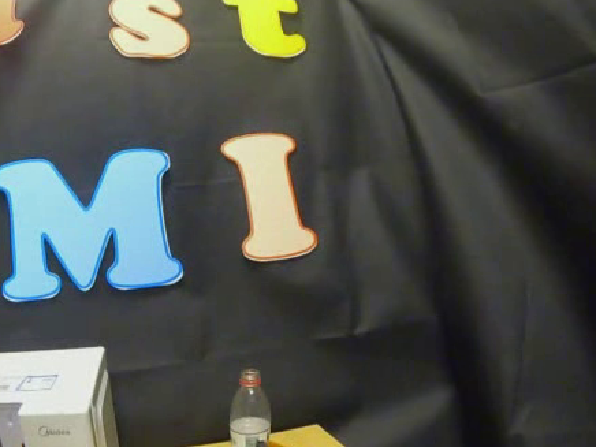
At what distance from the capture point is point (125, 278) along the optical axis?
2.404ft

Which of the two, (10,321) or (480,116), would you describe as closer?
(10,321)

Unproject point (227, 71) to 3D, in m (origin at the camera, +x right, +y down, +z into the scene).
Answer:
(-0.129, -0.375, 0.902)

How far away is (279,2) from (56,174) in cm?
75.0

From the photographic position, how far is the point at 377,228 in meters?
0.944

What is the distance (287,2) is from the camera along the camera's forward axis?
102.1 centimetres

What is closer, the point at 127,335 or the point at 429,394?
the point at 127,335

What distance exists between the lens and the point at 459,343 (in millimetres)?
895

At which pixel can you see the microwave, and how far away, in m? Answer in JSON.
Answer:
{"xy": [62, 412], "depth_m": 0.352}

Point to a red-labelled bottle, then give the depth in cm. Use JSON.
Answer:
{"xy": [249, 425], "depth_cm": 55.3}

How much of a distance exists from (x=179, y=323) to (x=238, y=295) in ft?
0.415

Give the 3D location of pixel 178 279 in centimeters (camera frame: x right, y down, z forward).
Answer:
(-21.7, 11.6, 77.4)

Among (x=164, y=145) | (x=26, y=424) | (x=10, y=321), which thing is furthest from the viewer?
(x=164, y=145)

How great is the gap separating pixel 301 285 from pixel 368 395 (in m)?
0.313

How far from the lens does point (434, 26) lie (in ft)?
2.998

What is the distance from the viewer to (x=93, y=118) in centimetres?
76.0

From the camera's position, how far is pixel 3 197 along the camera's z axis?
25.95 inches

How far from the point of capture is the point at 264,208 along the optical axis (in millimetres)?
869

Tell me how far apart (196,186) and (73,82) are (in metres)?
0.348
